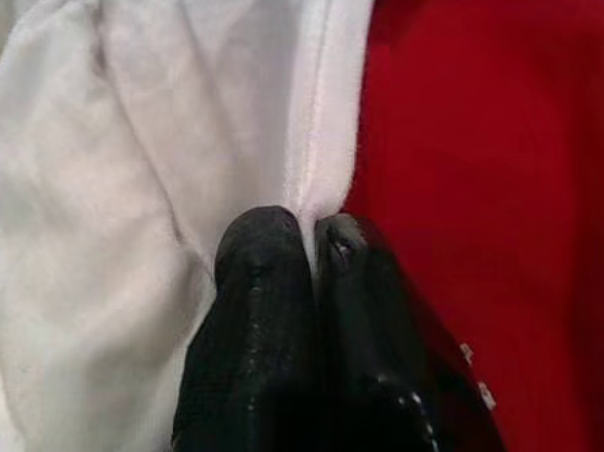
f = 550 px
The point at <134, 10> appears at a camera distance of 11 cm.
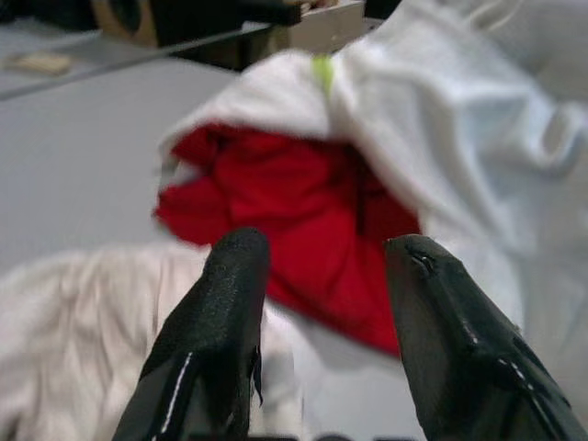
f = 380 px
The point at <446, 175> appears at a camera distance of 24 cm.
